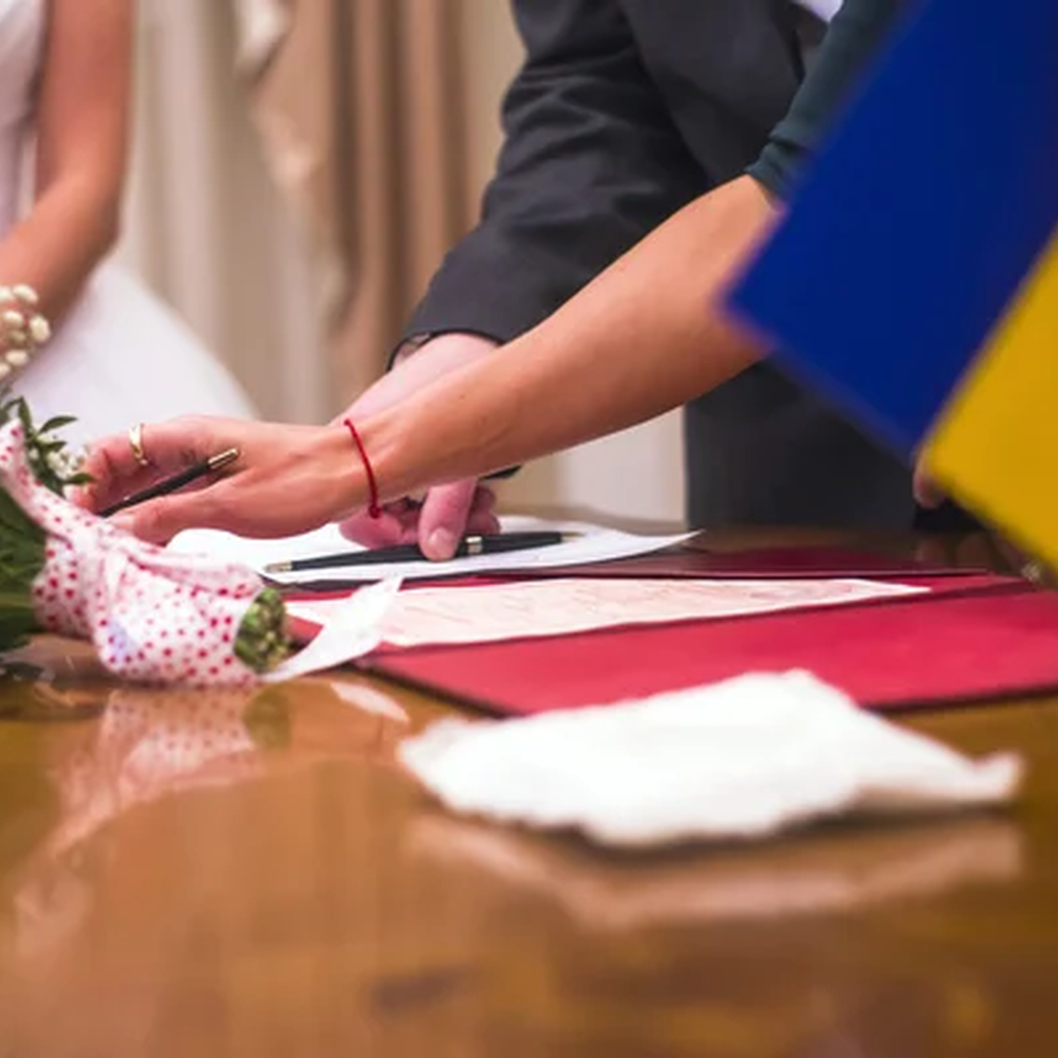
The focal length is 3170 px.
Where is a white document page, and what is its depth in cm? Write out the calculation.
Position in the image: (596, 607)
Opposite edges: (294, 612), (924, 591)
Size in pixels = sqrt((924 - 294)**2 + (612 - 591)**2) = 630 px
Real size ~ 29.4 cm
Depth = focal length * real size / size in pixels = 3170 * 29.4 / 630 = 147.9 cm
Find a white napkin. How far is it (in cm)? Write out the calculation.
Position in the image: (702, 763)
Opposite edges: (411, 768), (1019, 763)
Size in pixels = sqrt((1019 - 411)**2 + (768 - 763)**2) = 608 px
Real size ~ 20.3 cm
Depth = focal length * real size / size in pixels = 3170 * 20.3 / 608 = 105.8 cm
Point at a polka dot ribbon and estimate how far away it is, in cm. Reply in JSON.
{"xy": [128, 588], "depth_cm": 135.4}
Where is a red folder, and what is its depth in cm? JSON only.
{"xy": [810, 641], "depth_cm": 134.1}
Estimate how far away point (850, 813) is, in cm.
105.1
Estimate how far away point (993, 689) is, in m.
1.23
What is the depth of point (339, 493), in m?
1.63
